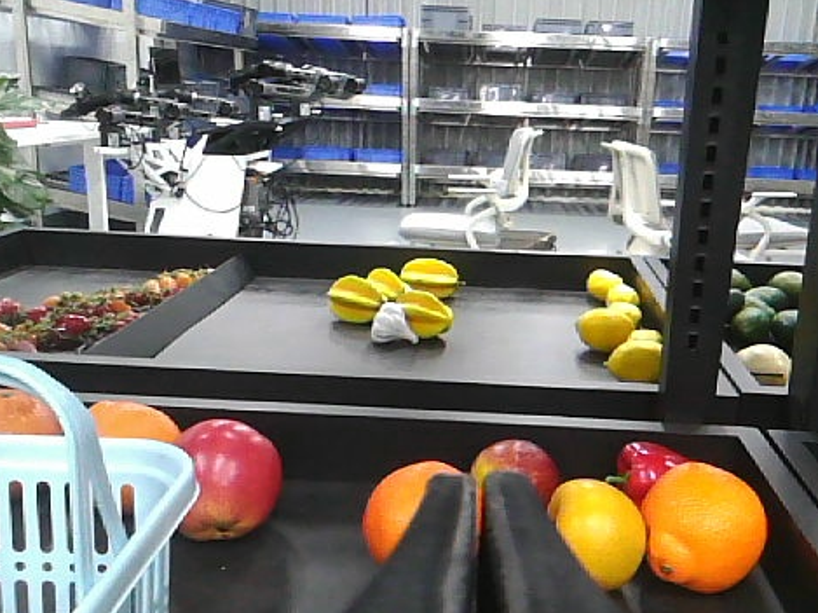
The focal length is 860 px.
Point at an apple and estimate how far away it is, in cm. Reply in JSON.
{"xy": [229, 475], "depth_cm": 68.6}
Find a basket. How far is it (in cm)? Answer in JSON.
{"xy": [28, 523], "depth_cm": 52.3}
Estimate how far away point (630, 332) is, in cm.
121.4
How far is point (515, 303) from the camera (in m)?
1.51
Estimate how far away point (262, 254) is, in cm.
160.9
